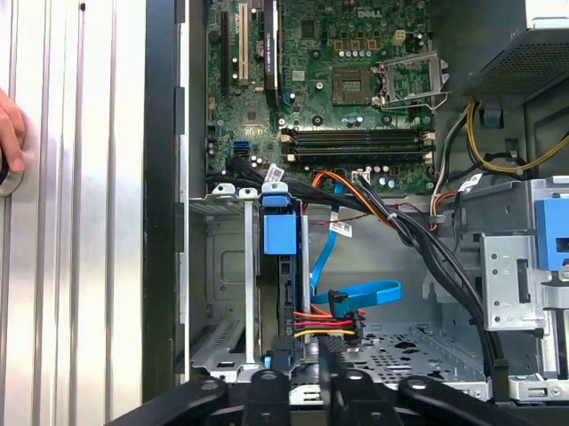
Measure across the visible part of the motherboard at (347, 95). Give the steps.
Physical span ≈ 24.2 cm
Edge pixels: (208, 94), (435, 97)
Apparent span = √((435 - 208)² + (97 - 94)²) = 227 px
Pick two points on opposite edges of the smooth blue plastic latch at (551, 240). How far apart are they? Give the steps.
Physical span ≈ 4.5 cm
Edge pixels: (551, 199), (551, 270)
Apparent span = 270 - 199 = 71 px
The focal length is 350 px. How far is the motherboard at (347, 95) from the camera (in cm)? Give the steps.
Distance from the camera = focal length × physical span / apparent span = 350 × 24.2 / 227 = 37.3 cm
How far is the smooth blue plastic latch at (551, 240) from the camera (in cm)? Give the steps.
Distance from the camera = focal length × physical span / apparent span = 350 × 4.5 / 71 = 22.2 cm
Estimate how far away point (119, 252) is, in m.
0.39
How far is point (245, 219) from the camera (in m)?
0.24
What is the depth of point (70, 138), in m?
0.40
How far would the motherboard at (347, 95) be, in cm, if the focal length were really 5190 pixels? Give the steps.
Distance from the camera = focal length × physical span / apparent span = 5190 × 24.2 / 227 = 553.3 cm
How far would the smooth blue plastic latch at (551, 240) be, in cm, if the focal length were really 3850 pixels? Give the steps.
Distance from the camera = focal length × physical span / apparent span = 3850 × 4.5 / 71 = 244.0 cm
